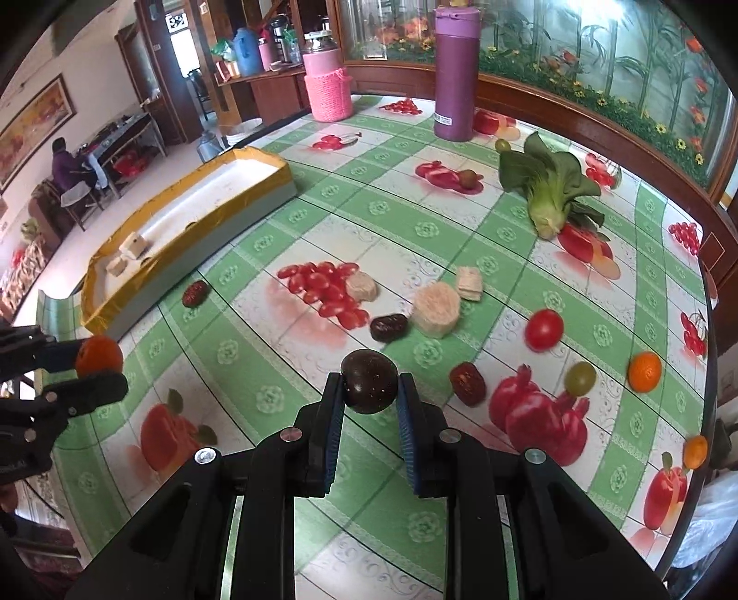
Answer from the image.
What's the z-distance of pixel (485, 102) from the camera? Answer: about 83.4 cm
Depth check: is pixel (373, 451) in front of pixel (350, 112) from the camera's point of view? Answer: yes
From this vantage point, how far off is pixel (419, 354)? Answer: about 19.5 cm
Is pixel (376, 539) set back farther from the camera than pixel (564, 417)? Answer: no
